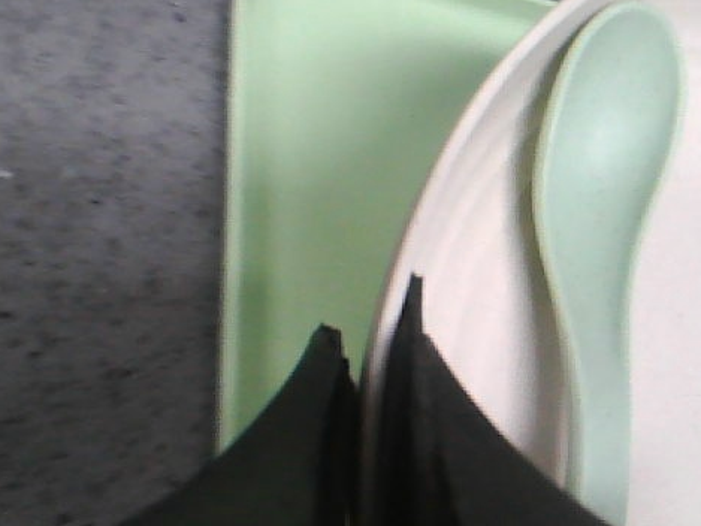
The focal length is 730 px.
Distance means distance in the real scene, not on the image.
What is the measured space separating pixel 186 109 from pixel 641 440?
0.500ft

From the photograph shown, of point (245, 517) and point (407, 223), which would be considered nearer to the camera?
point (245, 517)

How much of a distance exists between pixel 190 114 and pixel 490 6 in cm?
12.8

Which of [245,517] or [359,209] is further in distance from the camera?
[359,209]

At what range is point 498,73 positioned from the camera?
124 mm

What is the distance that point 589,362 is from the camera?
158mm

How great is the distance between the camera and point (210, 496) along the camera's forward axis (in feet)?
0.230

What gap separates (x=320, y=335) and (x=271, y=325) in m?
0.102

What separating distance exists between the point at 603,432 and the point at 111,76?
0.160 meters

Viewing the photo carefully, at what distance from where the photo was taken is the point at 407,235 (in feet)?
0.385

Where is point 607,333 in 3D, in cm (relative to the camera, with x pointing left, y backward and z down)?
(-5.7, -16.2, 1.6)

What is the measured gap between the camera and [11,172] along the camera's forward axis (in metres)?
0.193

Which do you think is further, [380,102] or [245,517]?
[380,102]

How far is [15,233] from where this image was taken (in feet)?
0.625

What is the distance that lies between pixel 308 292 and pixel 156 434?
59mm

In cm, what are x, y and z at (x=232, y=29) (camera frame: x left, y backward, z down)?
(3.5, -21.8, -7.0)

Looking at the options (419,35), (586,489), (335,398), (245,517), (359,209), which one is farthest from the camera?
(419,35)

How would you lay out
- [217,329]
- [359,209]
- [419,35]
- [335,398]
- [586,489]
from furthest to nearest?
[419,35], [359,209], [217,329], [586,489], [335,398]

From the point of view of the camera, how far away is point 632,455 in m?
0.167

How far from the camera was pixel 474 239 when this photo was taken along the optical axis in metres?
0.149

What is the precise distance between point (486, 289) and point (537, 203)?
0.82 inches

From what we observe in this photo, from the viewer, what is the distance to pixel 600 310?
0.528ft

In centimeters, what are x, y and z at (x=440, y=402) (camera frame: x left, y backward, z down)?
(-1.1, -9.2, 1.7)
